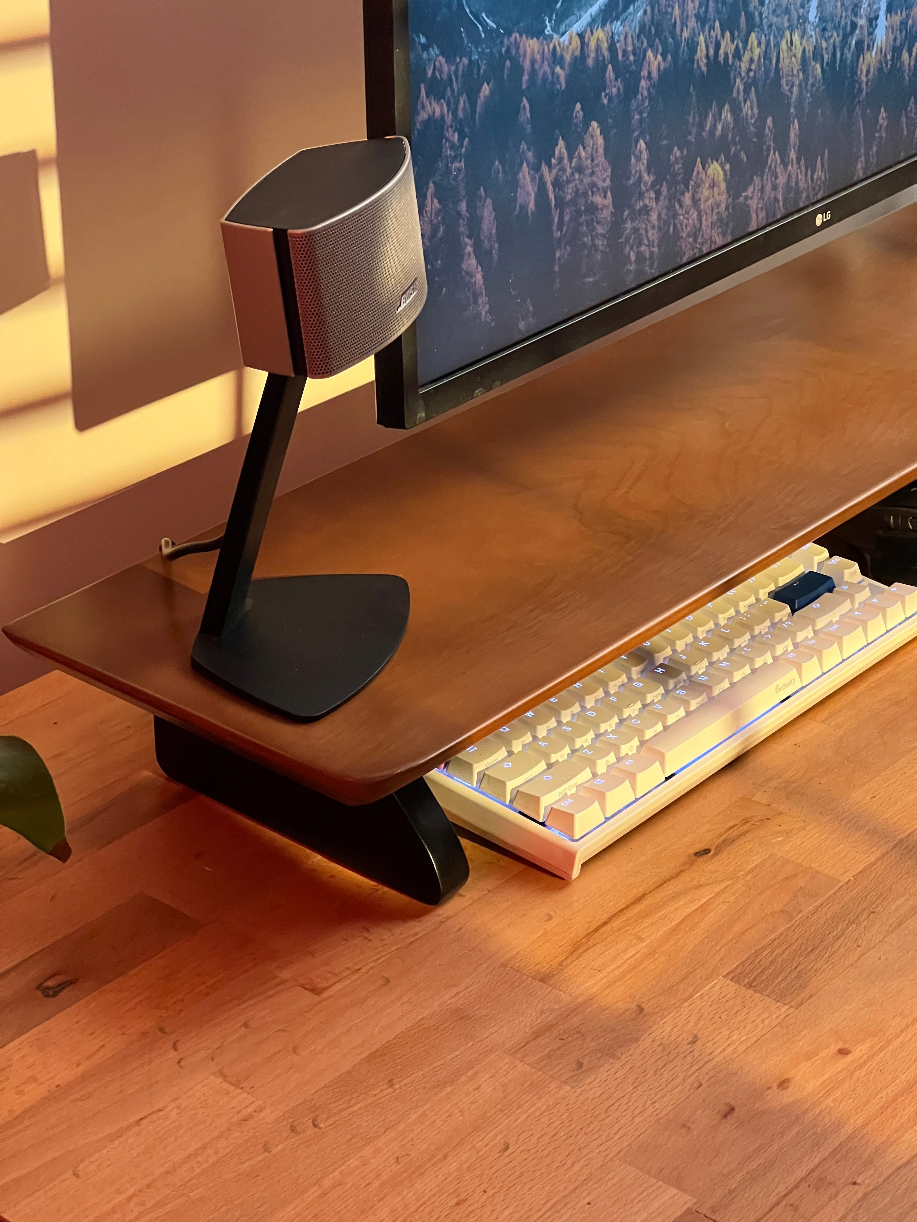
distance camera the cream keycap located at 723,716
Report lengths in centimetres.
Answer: approx. 102.5 cm
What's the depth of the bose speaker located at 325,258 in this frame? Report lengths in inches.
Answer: approx. 33.5 in
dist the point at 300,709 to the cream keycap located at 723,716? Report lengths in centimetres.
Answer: approx. 21.6 cm
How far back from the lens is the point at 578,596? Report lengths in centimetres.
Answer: approx. 101.3 cm
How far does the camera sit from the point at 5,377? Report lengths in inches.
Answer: approx. 43.9 in
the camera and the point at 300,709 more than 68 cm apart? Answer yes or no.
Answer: yes
